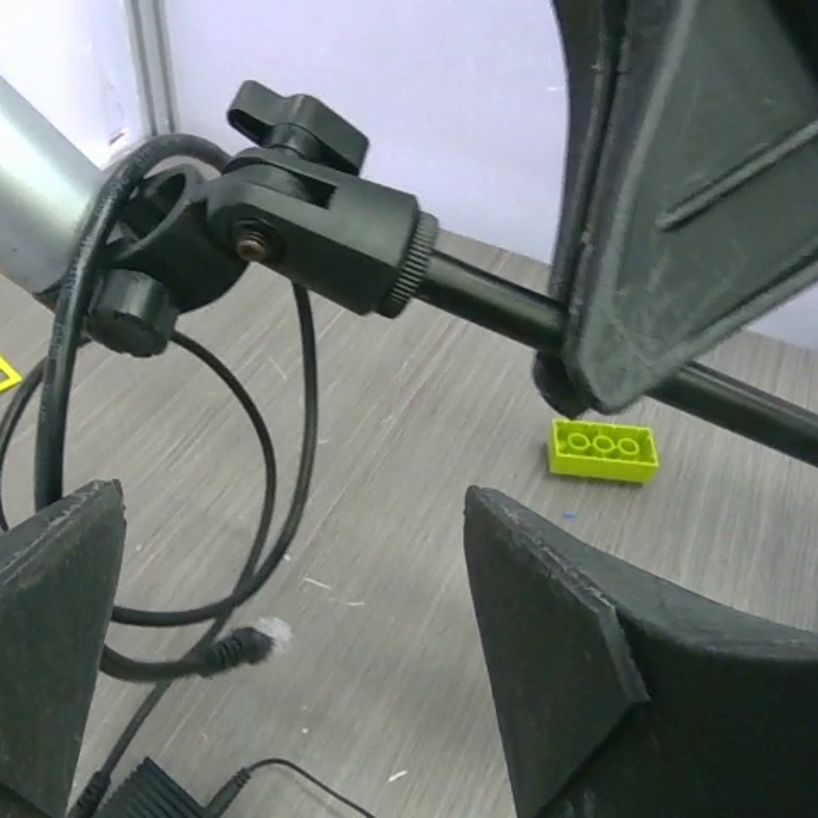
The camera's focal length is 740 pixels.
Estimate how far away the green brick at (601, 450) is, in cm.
45.8
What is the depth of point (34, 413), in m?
0.528
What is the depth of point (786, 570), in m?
0.438
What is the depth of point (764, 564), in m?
0.440
